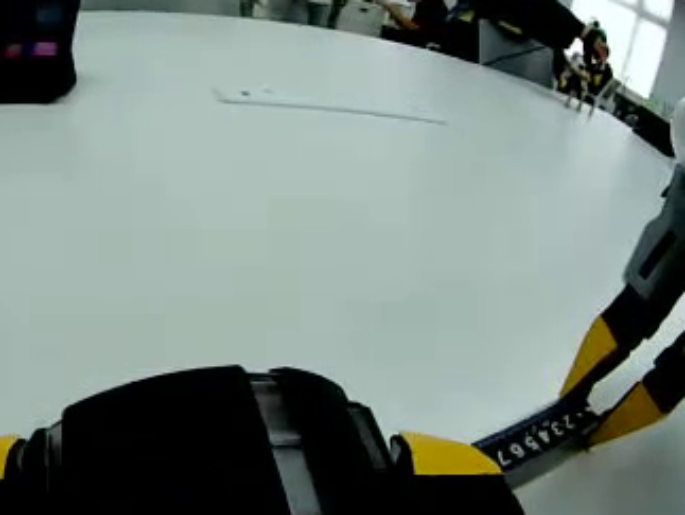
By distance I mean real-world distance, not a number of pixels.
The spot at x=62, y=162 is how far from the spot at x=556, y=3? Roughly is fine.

About 63 inches

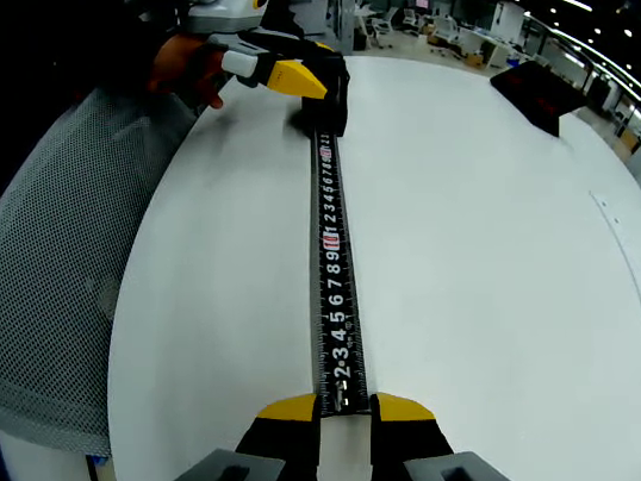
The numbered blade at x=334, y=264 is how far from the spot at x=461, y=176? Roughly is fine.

About 6 inches

